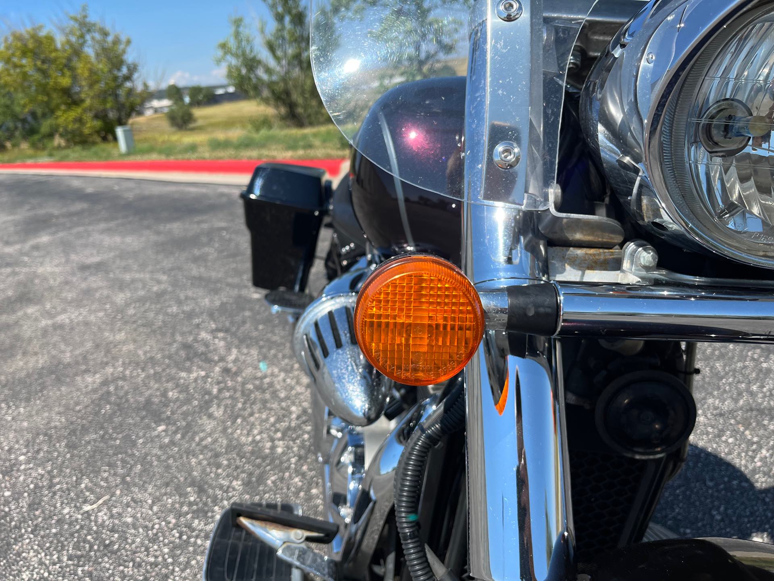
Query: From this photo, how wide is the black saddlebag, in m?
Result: approximately 0.21 meters
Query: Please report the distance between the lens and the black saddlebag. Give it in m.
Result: approximately 2.40 meters
